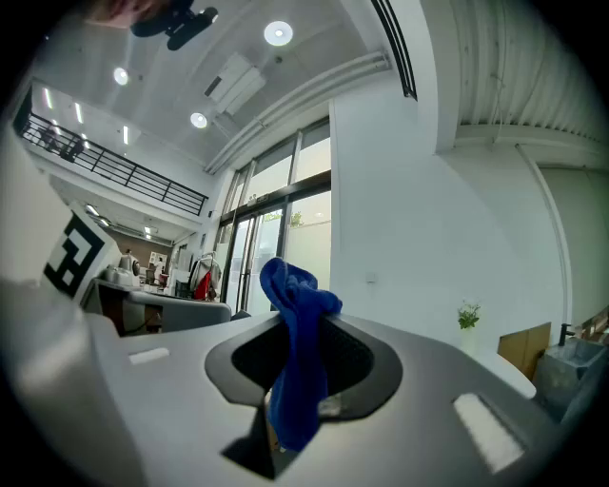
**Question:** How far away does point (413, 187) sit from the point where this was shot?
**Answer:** 1.05 m

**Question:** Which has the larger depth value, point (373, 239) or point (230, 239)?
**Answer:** point (230, 239)

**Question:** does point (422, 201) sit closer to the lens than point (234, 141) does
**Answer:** yes

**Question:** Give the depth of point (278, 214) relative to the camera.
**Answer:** 2.34 m

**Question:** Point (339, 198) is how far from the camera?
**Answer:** 1.44 m

